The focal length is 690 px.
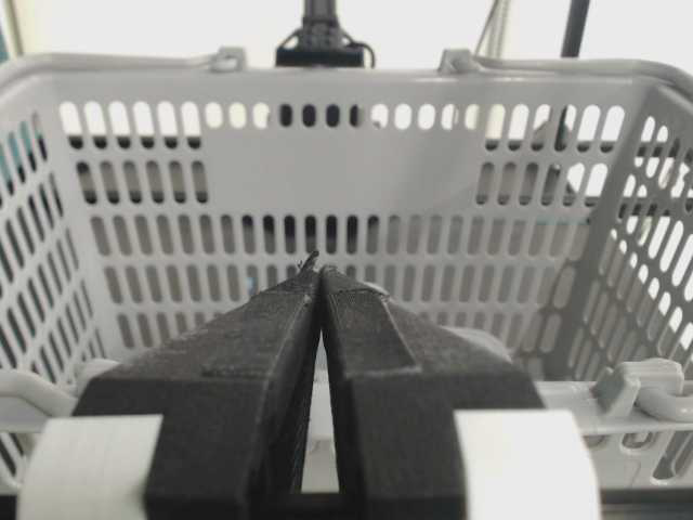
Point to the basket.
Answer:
(325,81)

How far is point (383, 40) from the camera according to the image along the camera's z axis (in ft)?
3.171

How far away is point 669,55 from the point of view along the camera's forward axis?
103.5cm

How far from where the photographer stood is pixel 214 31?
0.948m

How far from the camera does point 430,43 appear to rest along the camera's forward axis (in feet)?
3.188

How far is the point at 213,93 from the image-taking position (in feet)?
1.252

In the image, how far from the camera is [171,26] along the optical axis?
0.945 metres

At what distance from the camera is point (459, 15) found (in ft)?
3.119
